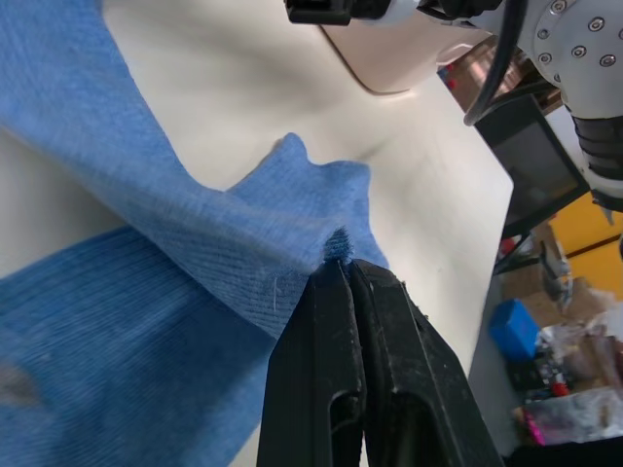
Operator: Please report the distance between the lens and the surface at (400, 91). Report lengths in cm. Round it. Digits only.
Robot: 43
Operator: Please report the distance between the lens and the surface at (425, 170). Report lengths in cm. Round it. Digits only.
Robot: 38
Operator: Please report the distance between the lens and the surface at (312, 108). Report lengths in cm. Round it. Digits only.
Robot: 28
